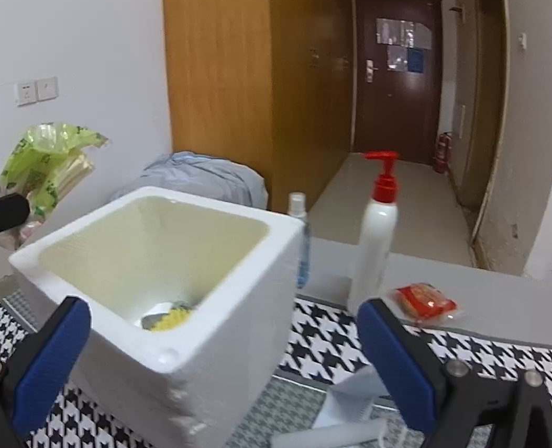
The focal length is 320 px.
From this vantage point, how far off is the spot at pixel x=452, y=103? Measure in centimetres. Leave out the unit. 311
I'd like the distance from the camera to the spot at pixel x=188, y=276. Measure in centimetres. Leave out the unit. 33
Need depth of the spot at pixel x=20, y=23 from the camera. Measure in centimetres. Leave out the unit. 68
Say the depth of the spot at pixel x=319, y=421. Measure in centimetres. Leave out the unit. 25
Estimate the distance from the camera to the spot at pixel x=125, y=390. Measure in centimetres. Leave out the unit. 17
In this picture, how far from the camera is the spot at pixel x=47, y=364? Measure in centimetres. Leave out the unit. 7
What's the length of the vector from the spot at pixel x=452, y=103 to the spot at pixel x=47, y=364? Measure in centimetres. Leave out the unit. 397
